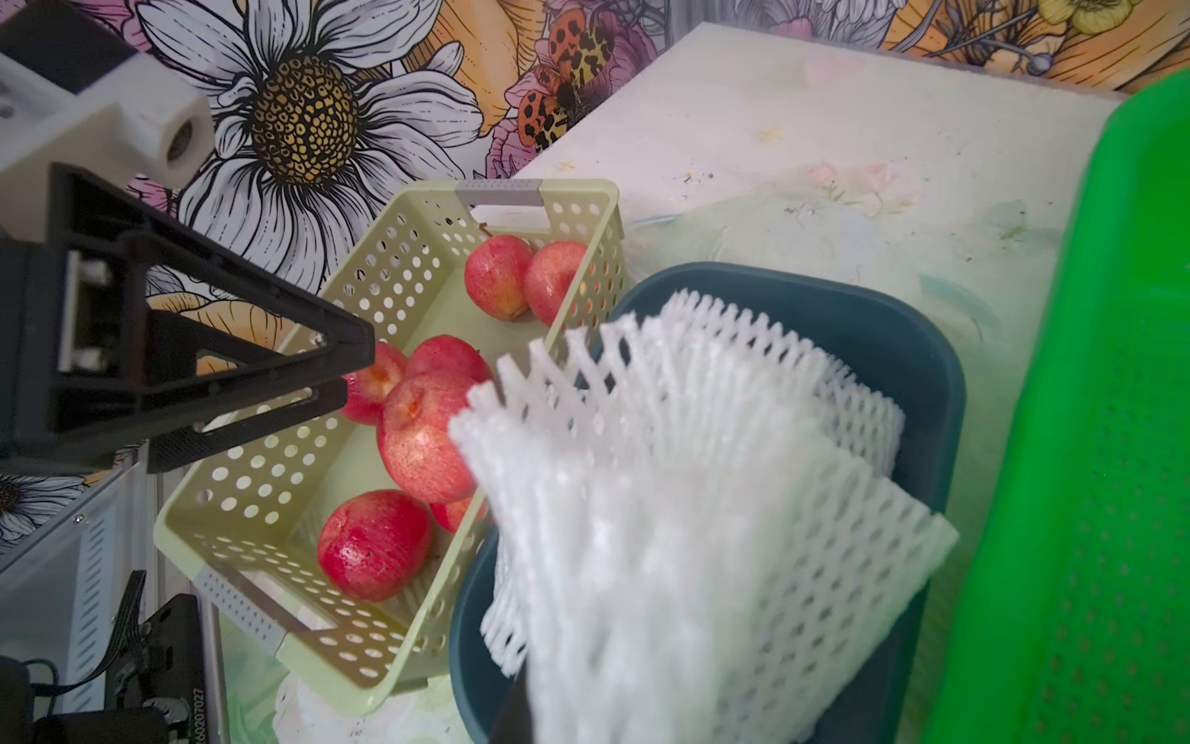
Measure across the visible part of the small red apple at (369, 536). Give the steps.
True span: about 5.9 cm
Endpoints: (340, 506), (411, 578)
Span in pixels = sqrt((411 - 340)^2 + (578 - 506)^2) = 101 px
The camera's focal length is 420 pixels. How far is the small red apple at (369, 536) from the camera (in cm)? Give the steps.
Depth = focal length * true span / span in pixels = 420 * 5.9 / 101 = 24.5 cm
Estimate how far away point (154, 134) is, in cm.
14.8
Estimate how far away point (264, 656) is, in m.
0.285
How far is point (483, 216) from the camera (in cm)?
34.5
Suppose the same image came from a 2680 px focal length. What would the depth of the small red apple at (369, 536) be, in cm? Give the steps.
Depth = focal length * true span / span in pixels = 2680 * 5.9 / 101 = 156.6 cm
